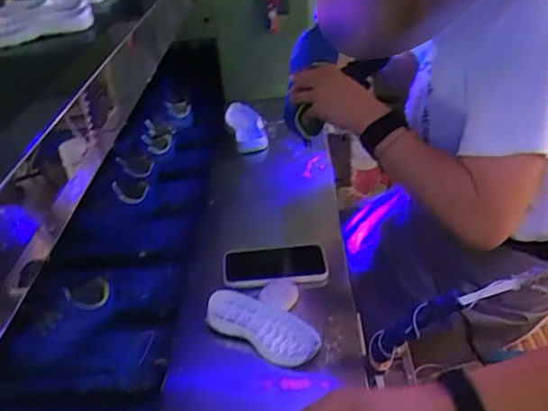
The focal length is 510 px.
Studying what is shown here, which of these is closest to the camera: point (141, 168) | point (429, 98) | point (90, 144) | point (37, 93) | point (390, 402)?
point (390, 402)

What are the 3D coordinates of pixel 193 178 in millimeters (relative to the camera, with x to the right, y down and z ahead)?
(-173, -59, 1090)

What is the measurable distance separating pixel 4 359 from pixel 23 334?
0.127 ft

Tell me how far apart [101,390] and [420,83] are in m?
0.670

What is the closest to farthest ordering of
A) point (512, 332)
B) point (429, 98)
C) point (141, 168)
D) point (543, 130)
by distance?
point (543, 130)
point (429, 98)
point (512, 332)
point (141, 168)

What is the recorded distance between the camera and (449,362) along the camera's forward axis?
2.941 feet

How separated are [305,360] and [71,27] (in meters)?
0.740

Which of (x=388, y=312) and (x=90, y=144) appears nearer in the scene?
(x=388, y=312)

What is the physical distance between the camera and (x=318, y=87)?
75.1 cm

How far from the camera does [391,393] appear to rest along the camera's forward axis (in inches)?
19.02

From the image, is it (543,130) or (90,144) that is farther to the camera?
(90,144)

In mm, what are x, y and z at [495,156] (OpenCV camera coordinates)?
(273, -61, 654)

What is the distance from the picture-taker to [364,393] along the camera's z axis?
1.598 feet

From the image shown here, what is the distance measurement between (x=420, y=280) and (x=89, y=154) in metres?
0.870

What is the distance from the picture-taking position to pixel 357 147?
4.329 ft

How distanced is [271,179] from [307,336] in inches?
16.95

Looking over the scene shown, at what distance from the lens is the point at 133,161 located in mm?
1128

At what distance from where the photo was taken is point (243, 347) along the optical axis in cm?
67.8

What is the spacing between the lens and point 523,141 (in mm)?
619

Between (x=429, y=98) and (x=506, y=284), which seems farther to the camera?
(x=429, y=98)

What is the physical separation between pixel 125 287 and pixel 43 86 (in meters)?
0.430

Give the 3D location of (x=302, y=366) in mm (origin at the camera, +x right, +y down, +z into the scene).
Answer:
(34, 197, 631)

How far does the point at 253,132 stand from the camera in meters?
1.156
